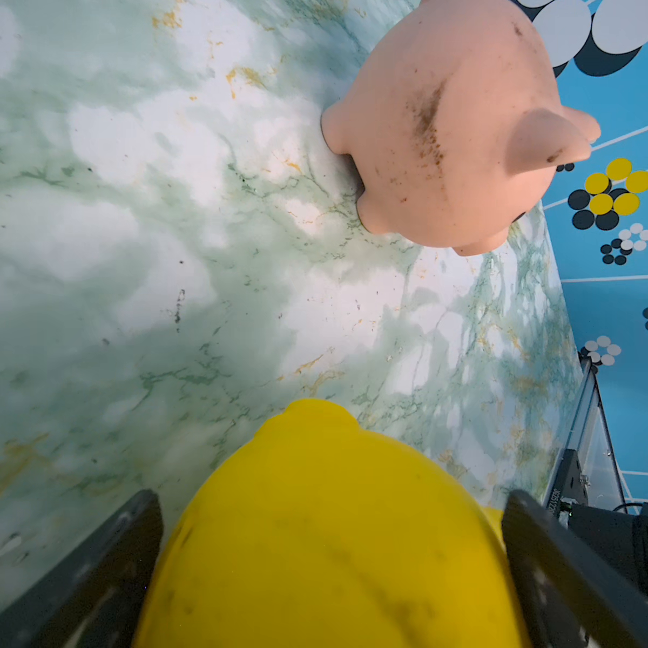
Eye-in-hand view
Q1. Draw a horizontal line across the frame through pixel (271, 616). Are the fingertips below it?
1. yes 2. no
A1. 2

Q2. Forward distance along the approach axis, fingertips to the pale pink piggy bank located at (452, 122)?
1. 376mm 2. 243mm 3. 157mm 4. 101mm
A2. 4

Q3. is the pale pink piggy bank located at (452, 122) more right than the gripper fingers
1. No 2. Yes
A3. 2

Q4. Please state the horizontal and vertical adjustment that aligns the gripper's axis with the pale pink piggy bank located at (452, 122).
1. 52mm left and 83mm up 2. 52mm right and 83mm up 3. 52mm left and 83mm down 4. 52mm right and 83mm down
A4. 2

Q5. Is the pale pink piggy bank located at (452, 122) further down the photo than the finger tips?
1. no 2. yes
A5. 1

